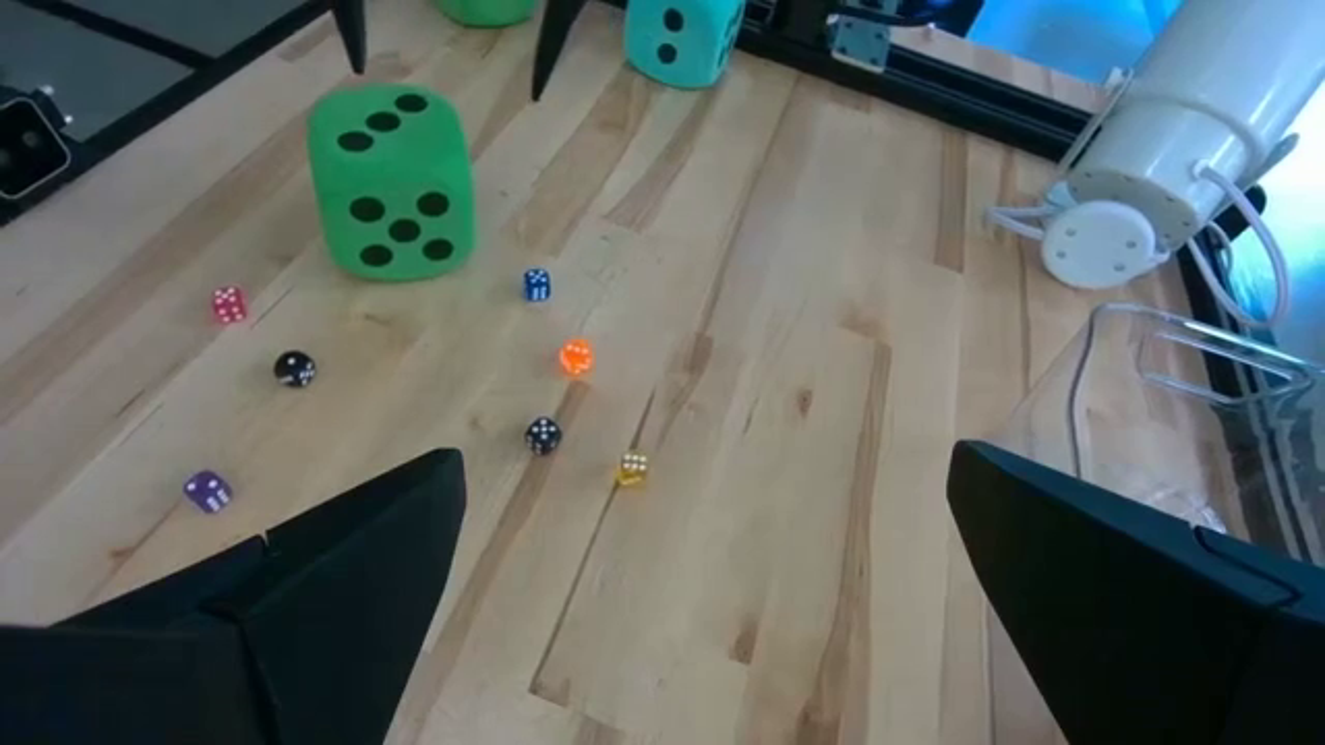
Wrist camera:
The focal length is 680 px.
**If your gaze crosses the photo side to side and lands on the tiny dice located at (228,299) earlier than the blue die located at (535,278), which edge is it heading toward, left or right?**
right

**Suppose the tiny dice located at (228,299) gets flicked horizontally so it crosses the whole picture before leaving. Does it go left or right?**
right

